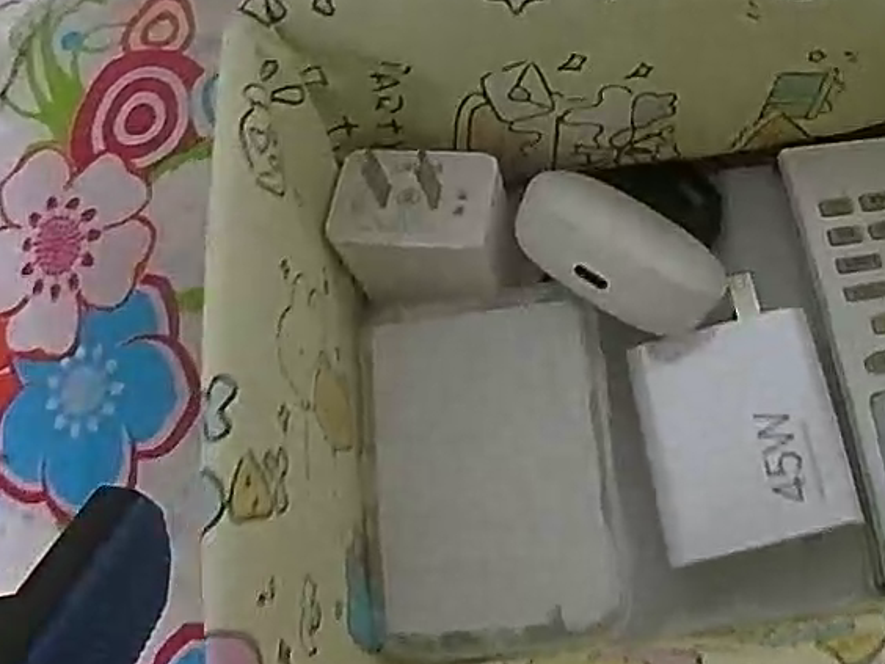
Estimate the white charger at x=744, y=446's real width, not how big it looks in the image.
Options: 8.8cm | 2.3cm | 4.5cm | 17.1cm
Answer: 4.5cm
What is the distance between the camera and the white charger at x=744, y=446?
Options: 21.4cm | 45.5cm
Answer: 21.4cm
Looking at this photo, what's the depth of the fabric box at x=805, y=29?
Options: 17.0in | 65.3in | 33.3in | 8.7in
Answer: 8.7in
